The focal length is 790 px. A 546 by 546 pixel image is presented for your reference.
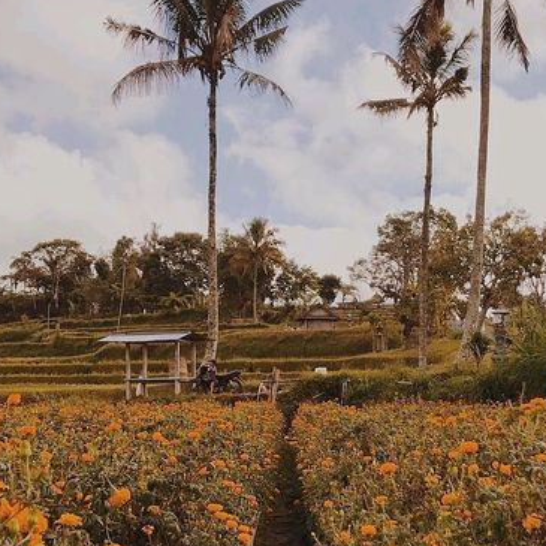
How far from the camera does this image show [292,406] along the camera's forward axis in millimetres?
20839

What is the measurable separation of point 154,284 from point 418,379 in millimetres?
64221

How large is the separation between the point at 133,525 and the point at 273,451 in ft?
20.6

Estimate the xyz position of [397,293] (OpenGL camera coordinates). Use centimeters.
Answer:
(1006, -168, -6374)

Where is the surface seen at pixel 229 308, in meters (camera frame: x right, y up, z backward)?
(-4.14, -3.43, -77.58)

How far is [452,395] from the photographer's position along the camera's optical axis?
14.0m

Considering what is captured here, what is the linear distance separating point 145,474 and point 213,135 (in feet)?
66.8

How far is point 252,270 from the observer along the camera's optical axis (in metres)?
72.9

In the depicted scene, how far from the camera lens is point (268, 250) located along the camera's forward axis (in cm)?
6980

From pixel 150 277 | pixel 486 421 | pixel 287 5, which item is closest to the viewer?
pixel 486 421

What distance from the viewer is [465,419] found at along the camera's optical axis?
23.2ft

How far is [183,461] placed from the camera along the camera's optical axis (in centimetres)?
520

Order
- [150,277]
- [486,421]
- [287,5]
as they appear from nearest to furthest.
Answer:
[486,421], [287,5], [150,277]

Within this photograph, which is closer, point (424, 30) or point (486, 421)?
point (486, 421)

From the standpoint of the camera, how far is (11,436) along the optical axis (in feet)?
19.3

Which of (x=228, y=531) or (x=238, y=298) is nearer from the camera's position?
(x=228, y=531)

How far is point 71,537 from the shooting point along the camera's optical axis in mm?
2949

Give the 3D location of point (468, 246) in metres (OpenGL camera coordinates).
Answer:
(11.82, 1.62, -47.09)

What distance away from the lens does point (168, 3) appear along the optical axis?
2376 centimetres

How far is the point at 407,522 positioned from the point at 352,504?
939mm

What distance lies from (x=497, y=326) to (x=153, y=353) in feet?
115

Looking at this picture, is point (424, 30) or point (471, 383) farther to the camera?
point (424, 30)

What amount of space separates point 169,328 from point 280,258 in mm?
11731
